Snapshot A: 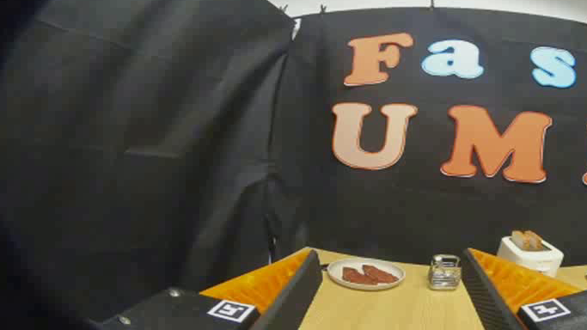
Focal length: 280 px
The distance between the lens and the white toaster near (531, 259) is 470 millimeters.
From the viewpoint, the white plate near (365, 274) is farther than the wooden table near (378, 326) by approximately 278 millimeters.
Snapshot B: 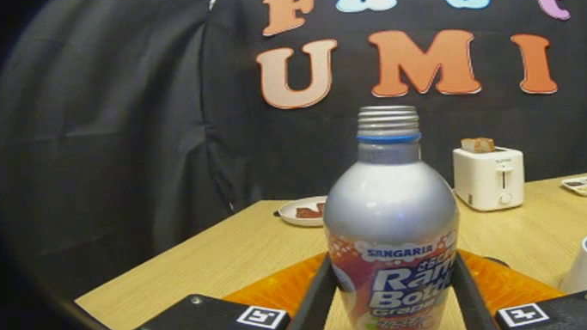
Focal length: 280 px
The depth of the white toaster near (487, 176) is 485 millimeters.
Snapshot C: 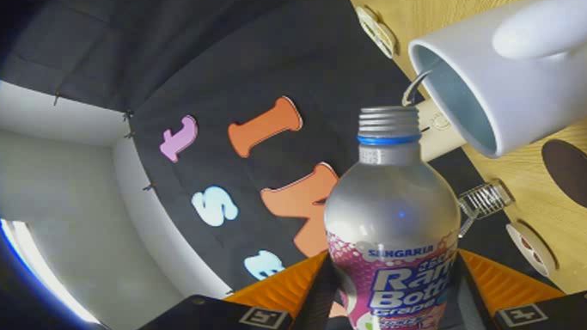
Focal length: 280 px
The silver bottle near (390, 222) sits 96 millimeters from the camera.
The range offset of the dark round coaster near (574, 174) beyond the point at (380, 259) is 27 millimeters.
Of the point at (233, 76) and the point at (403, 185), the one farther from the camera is the point at (233, 76).
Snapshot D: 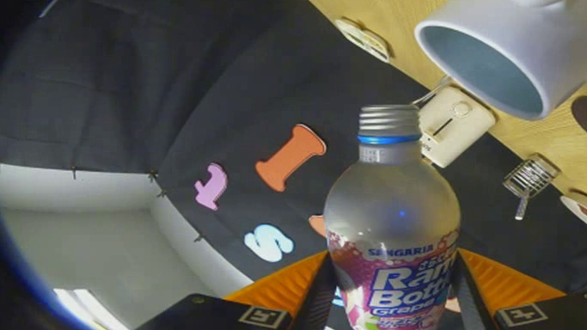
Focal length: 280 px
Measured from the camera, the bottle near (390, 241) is 96 millimeters away.
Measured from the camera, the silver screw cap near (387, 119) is 103 millimeters away.
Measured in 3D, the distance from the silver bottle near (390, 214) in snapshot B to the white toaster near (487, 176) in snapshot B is 531 millimeters.
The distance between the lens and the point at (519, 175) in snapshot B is 459 millimeters.
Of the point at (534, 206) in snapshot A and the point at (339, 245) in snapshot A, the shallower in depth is the point at (534, 206) in snapshot A.
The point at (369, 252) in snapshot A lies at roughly 979 millimeters from the camera.
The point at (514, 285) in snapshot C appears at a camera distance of 75 millimeters.
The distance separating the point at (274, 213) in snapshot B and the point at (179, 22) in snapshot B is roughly 977 millimeters.
